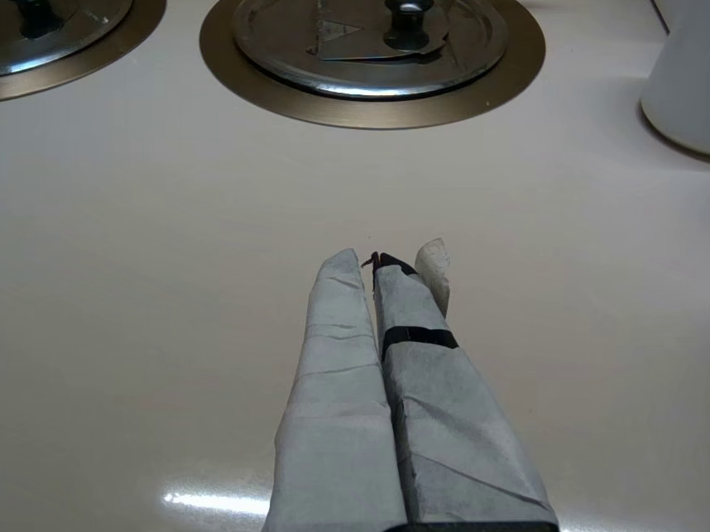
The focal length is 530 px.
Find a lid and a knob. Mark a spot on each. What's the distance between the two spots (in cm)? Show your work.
Lid: at (356, 45), depth ~ 43.0 cm
Knob: at (44, 22), depth ~ 46.0 cm
Difference in the image plane ~ 27.2 cm
Depth difference = 46.0 - 43.0 = 3.0 cm
Total distance = sqrt(difference in the image plane**2 + depth difference**2) = sqrt(27.2**2 + 3.0**2) = 27.4 cm
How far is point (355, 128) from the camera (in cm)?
37.1
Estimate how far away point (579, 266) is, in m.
0.294
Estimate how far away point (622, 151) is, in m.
0.353
